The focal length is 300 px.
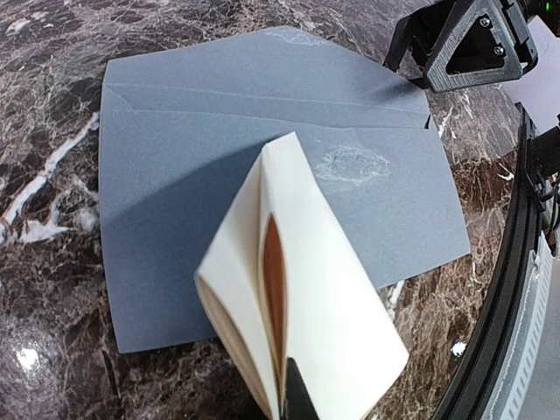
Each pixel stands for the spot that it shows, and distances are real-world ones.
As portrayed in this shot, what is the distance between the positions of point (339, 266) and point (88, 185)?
11.2 cm

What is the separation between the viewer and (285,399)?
0.222ft

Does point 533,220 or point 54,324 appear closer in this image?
point 54,324

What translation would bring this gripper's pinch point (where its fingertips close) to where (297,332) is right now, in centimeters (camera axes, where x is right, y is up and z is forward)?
(0.7, 0.7, 1.9)

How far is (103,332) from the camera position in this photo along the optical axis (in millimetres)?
90

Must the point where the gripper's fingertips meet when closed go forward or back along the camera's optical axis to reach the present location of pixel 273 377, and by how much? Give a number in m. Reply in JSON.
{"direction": "back", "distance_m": 0.018}

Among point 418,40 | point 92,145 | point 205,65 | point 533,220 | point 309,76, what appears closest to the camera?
point 92,145

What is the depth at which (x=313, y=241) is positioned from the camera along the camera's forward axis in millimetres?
128

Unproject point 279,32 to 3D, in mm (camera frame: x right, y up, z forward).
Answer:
(4, 117, 174)

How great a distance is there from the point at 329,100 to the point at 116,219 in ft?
0.43

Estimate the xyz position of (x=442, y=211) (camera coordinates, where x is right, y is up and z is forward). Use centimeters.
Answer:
(11.2, 0.0, 17.7)

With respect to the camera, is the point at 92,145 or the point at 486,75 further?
the point at 486,75

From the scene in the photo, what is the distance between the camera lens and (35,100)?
102mm

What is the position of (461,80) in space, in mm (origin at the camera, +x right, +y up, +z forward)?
(114, 79, 144)

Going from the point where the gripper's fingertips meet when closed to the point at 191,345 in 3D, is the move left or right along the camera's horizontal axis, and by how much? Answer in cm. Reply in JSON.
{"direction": "left", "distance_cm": 3.3}

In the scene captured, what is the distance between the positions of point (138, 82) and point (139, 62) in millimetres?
15

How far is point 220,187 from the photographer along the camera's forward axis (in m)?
0.12

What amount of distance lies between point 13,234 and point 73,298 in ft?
0.12

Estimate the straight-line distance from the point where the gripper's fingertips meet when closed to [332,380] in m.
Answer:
0.04

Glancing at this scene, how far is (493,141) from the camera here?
0.28 m

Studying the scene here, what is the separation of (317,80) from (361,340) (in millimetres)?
145

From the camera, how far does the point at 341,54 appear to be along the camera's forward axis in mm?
179

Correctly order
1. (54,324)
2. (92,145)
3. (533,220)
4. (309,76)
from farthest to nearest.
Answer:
1. (533,220)
2. (309,76)
3. (92,145)
4. (54,324)

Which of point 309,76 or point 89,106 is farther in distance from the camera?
point 309,76

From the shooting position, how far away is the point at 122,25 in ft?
0.44

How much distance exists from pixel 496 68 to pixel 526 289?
20.9 centimetres

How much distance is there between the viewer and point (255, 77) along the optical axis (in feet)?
0.50
